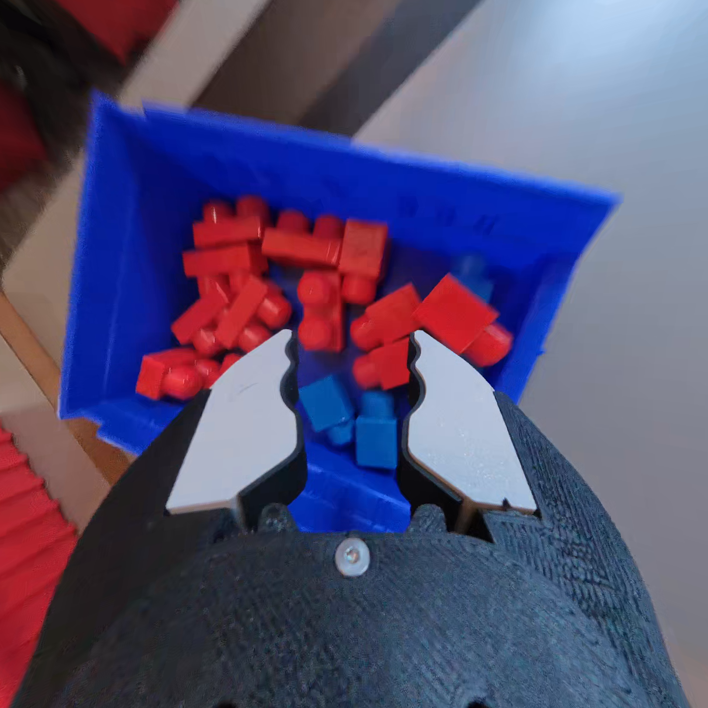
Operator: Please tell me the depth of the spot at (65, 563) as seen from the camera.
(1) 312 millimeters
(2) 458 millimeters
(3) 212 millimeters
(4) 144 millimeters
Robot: 1
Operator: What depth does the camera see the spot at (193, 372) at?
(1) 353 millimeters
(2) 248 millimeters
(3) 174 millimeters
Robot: 2
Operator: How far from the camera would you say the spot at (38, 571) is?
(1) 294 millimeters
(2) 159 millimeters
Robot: 1
